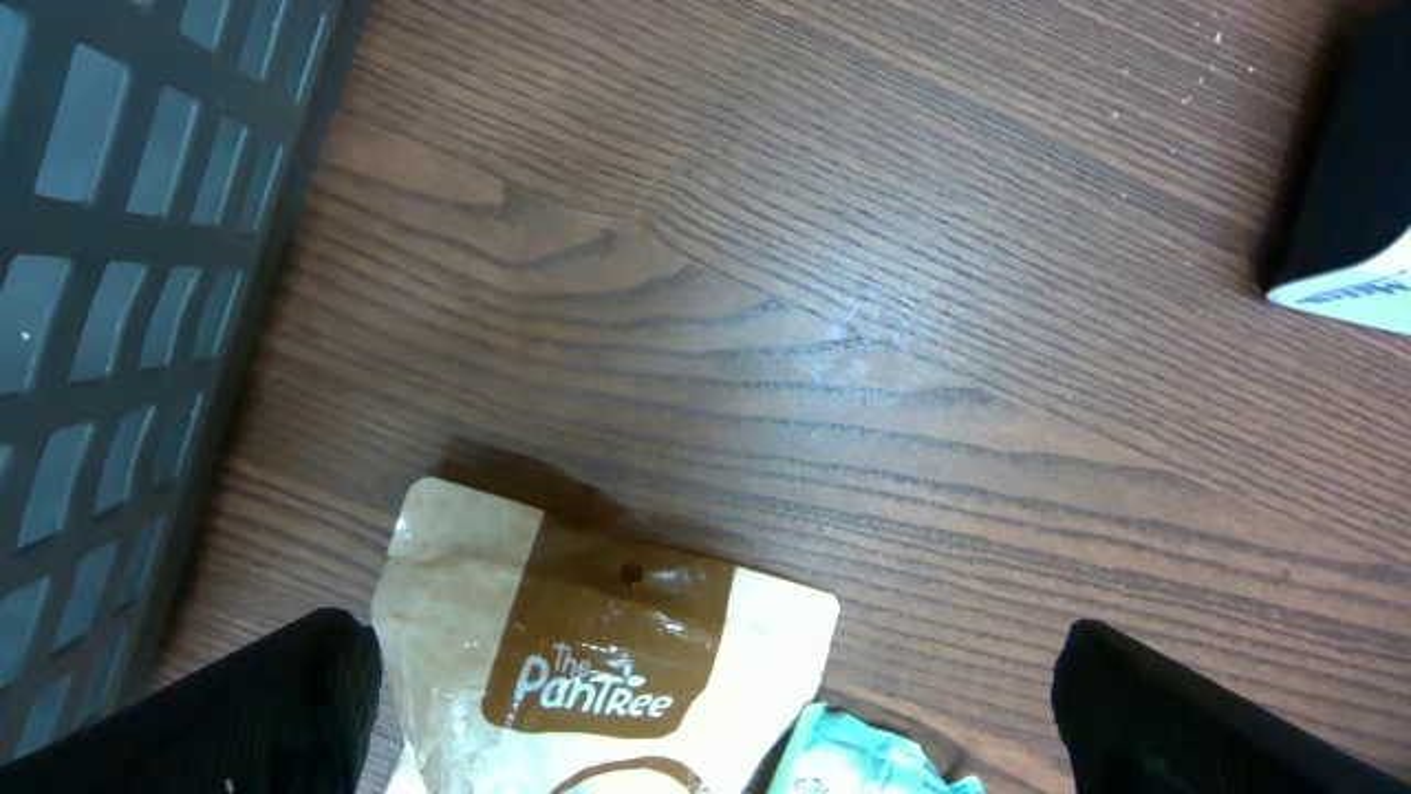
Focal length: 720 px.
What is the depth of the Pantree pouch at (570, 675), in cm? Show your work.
Real size ≈ 14.3 cm
Edge pixels: (373, 618), (779, 736)
Apparent size = √((779 − 373)² + (736 − 618)²) = 423 px
Distance = focal length × real size / apparent size = 720 × 14.3 / 423 = 24.3 cm
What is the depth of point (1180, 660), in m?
0.276
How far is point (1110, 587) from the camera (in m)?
0.271
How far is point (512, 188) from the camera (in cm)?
24.3
